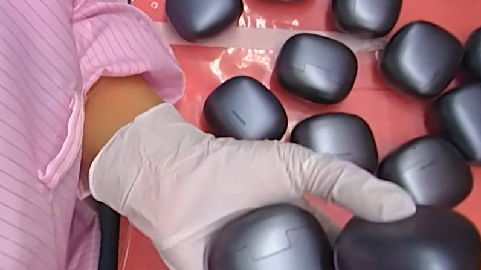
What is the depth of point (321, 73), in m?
0.30
